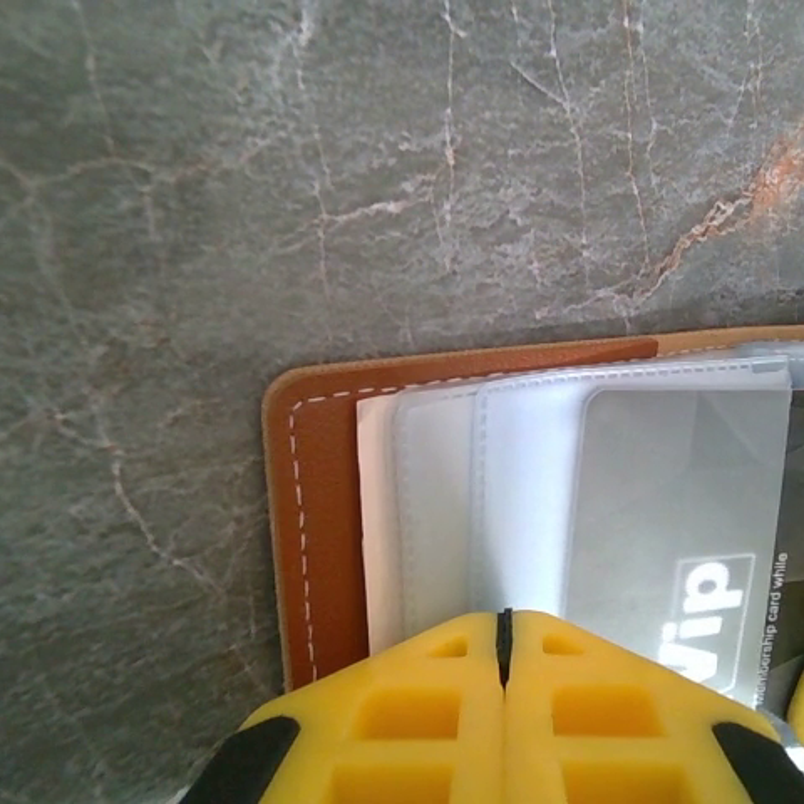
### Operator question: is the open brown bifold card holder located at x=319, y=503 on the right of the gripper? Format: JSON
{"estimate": false}

